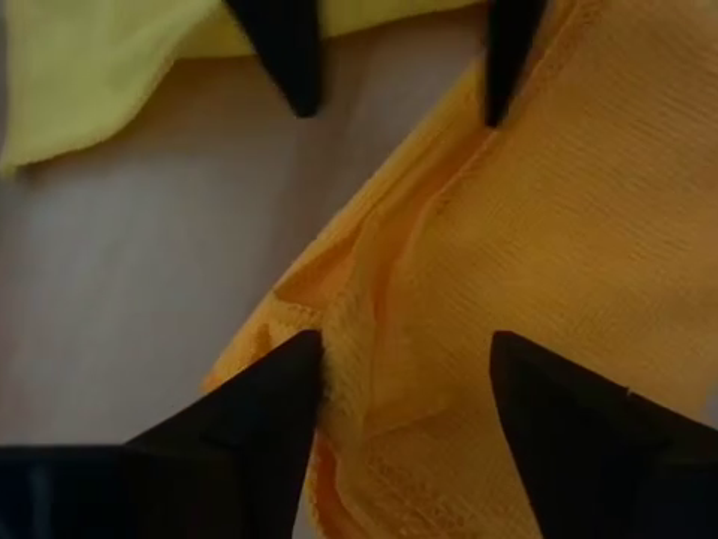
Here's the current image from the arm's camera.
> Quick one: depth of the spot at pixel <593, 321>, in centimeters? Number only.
11.6
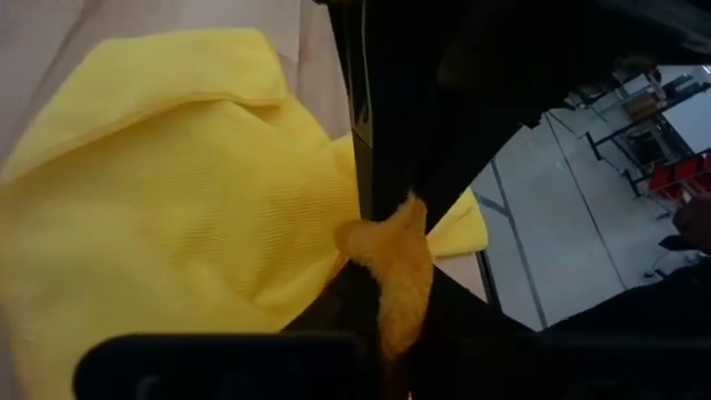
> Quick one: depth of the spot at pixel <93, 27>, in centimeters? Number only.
20.2
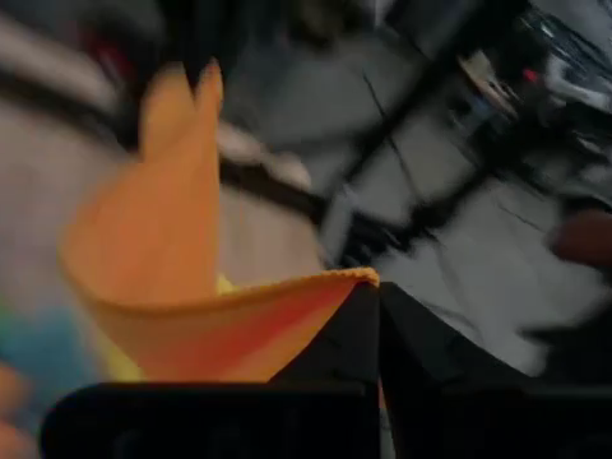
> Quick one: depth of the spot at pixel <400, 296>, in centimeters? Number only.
9.3
